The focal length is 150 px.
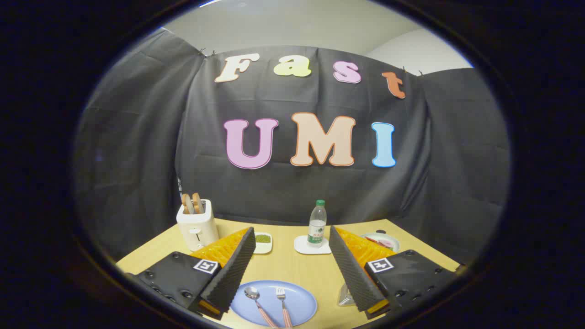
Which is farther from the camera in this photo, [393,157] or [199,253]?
[393,157]

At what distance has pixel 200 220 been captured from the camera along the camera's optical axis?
366mm

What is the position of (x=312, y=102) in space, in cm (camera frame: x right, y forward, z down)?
(8.9, 70.3, -40.8)

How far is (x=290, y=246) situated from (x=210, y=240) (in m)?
0.30

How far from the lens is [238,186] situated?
76.2 centimetres

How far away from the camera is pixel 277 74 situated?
0.67m

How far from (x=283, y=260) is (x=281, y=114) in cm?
74.0

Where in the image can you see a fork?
[281,295]

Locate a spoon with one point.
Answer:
(254, 294)

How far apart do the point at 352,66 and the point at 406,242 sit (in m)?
1.17

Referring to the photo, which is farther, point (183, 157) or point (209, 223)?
point (183, 157)

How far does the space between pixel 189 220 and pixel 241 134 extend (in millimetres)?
543

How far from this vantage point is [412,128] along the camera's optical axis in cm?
71.3

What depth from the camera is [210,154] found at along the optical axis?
0.72 meters

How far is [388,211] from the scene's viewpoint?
30.87 inches

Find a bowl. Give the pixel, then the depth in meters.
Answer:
(381, 241), 0.506 meters

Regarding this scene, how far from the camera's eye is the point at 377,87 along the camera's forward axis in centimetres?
69.6

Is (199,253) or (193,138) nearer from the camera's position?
(199,253)

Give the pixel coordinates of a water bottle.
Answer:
(317, 223)

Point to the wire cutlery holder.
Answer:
(345,295)

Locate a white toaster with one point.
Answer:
[198,227]

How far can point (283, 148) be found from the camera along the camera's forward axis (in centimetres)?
74.0

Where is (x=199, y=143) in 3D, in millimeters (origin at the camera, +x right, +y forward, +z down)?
(-542, 712, -176)
